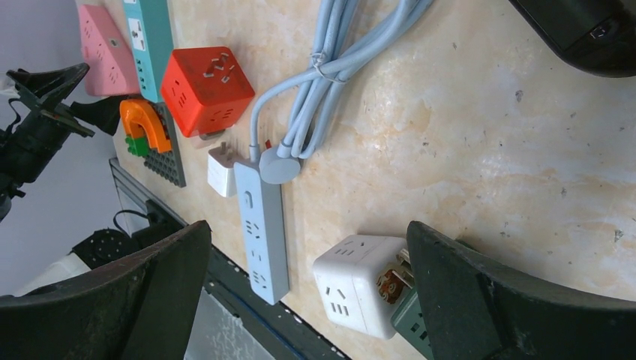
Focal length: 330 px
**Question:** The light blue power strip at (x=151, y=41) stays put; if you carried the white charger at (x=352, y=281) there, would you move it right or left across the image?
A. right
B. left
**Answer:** B

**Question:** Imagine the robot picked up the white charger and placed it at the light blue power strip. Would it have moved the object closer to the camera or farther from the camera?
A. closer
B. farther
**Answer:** B

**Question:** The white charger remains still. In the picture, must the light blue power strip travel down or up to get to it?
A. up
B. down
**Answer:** B

